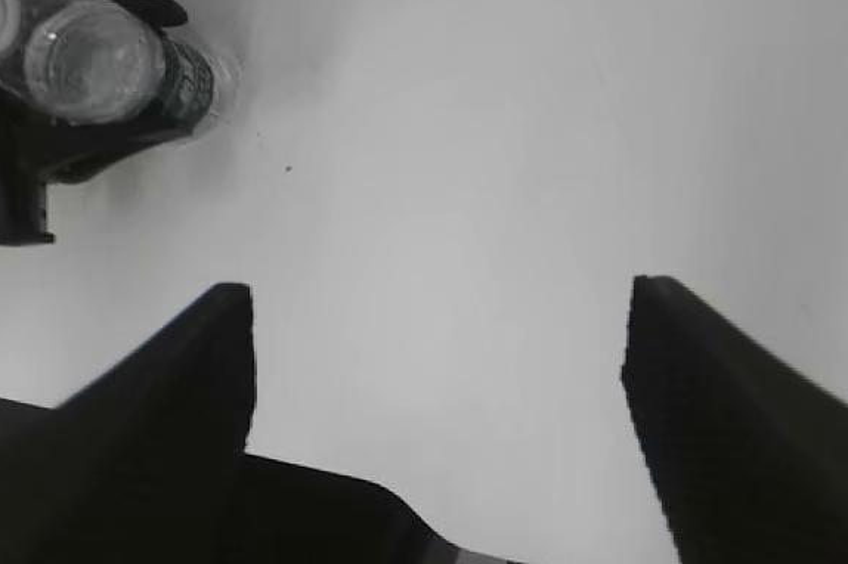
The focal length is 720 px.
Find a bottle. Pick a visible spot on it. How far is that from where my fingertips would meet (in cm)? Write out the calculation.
Where the fingertips would meet: at (442, 334), depth ≈ 12.1 cm
Bottle: at (64, 47), depth ≈ 29.0 cm
Ahead = object depth - fingertip depth = 29.0 - 12.1 = 16.9 cm
Right of the fingertips ≈ -15.2 cm
Down from the fingertips ≈ -7.9 cm
Straight-line distance = √(ahead² + right² + down²) = √(16.9² + (-15.2)² + (-7.9)²) = 24.1 cm
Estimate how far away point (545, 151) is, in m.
0.391
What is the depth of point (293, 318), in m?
0.418
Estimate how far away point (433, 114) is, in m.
0.403
